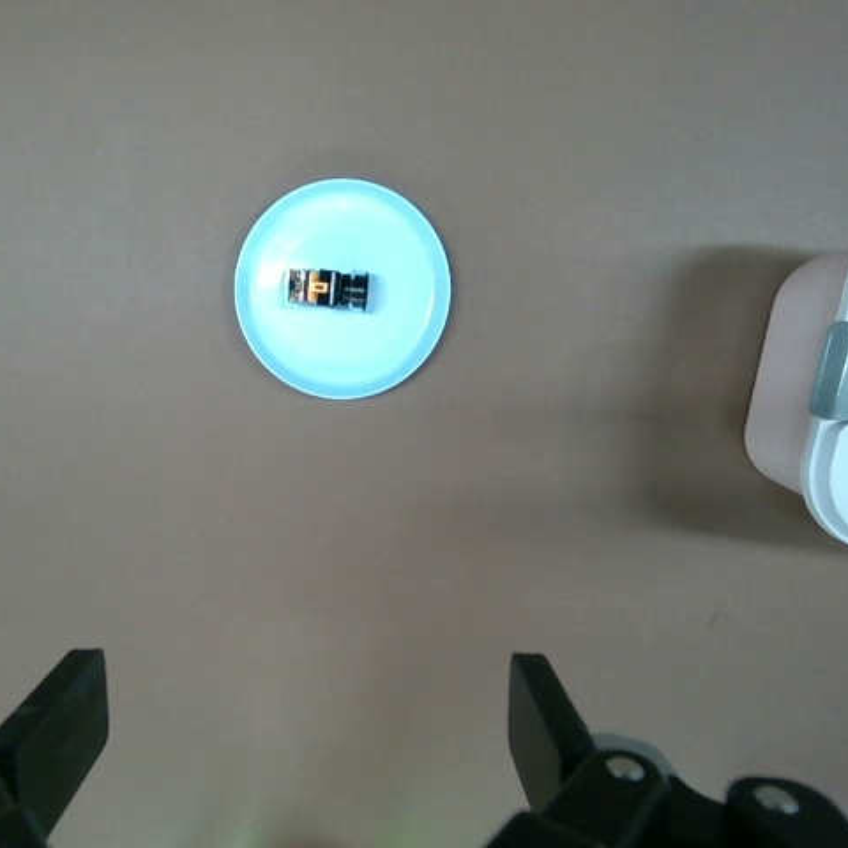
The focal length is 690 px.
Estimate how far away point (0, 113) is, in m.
0.589
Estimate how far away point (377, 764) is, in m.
0.674
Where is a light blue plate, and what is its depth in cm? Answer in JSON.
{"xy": [340, 225], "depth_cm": 58.7}
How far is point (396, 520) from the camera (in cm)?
63.4
